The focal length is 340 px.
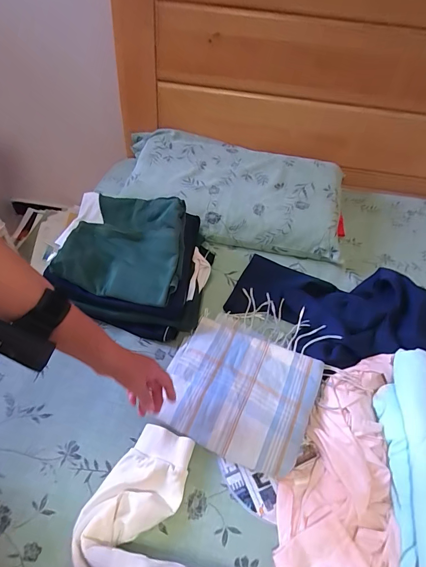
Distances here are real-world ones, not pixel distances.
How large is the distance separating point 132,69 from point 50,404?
0.884 meters

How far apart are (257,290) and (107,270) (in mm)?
334

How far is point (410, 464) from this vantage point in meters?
0.546

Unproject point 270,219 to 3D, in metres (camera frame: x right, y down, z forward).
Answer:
(0.142, -0.159, 0.843)

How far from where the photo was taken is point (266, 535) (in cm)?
52.5

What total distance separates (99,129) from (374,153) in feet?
2.955

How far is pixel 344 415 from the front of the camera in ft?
1.981

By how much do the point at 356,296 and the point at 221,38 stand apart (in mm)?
656

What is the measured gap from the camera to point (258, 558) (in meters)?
0.508

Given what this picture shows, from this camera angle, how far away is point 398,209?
102.6cm

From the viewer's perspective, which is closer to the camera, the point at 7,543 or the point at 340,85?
the point at 7,543

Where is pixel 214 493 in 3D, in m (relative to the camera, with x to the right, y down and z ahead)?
(0.002, 0.345, 0.559)

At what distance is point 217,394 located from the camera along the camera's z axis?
61.8cm

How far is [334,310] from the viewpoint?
746 mm

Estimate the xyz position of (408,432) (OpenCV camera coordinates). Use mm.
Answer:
(326, 249, 569)

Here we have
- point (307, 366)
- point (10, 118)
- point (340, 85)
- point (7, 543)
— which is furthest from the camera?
point (10, 118)

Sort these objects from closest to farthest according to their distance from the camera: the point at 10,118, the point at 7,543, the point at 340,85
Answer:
the point at 7,543
the point at 340,85
the point at 10,118

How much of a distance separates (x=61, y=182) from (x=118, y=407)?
112.4cm

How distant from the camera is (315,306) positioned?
756 mm

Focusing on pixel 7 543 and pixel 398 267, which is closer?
pixel 7 543

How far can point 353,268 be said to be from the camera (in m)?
0.883

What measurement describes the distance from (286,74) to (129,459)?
917 mm

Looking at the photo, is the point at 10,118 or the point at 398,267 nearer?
the point at 398,267
